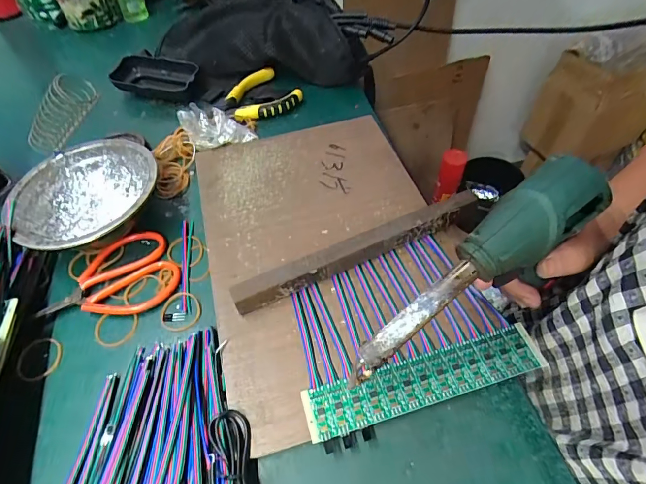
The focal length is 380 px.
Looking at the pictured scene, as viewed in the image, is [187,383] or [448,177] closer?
[187,383]

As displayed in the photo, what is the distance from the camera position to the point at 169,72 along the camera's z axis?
501mm

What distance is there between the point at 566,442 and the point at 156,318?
296 millimetres

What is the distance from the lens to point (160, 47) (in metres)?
0.498

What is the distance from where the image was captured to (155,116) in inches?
18.76

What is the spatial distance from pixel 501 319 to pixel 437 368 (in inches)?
2.41

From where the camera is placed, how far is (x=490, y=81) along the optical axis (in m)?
0.838

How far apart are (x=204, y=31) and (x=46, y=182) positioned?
0.863 feet

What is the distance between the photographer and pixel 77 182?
1.263ft

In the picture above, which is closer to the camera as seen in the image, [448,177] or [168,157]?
[168,157]

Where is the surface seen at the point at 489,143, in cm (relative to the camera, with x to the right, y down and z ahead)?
(43.9, -26.0, 100.7)

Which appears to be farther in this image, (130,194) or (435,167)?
(435,167)

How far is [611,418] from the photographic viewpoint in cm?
21.8

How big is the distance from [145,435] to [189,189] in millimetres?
232

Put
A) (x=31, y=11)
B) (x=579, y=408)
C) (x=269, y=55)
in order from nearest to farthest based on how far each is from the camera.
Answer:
(x=579, y=408) → (x=269, y=55) → (x=31, y=11)

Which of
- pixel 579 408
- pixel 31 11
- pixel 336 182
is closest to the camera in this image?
pixel 579 408

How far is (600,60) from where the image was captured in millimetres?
791

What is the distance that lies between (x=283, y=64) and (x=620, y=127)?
2.724 feet

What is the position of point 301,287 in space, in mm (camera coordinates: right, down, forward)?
(-17, 36, 298)

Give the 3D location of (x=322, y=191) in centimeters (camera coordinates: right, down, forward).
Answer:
(0.0, -4.8, 36.7)

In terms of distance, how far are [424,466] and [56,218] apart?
1.245ft

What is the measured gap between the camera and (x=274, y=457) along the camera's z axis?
0.797 ft

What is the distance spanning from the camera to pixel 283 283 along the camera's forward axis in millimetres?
287
